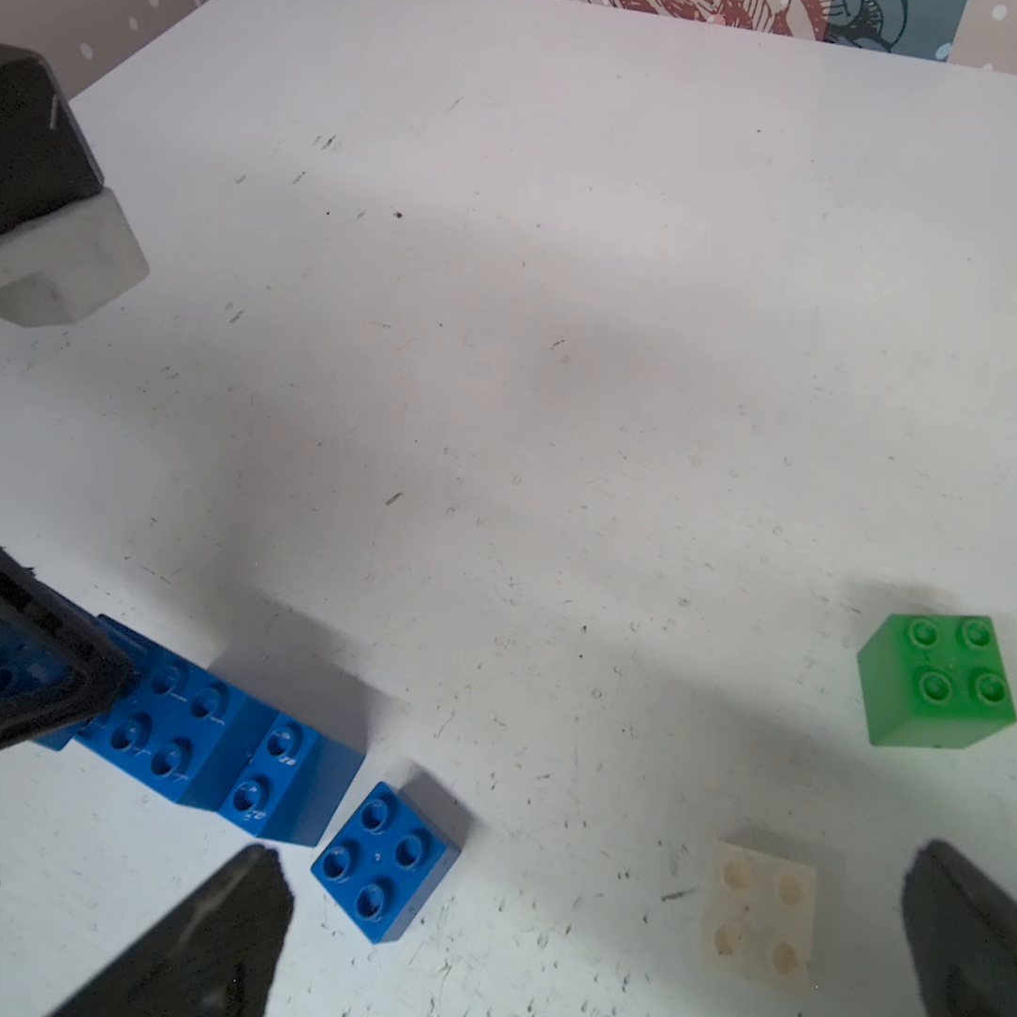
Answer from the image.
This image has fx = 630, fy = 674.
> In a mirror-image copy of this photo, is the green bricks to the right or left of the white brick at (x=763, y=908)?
Left.
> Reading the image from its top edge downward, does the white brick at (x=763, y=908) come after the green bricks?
Yes.
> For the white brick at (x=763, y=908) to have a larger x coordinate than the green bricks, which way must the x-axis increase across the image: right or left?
Left.
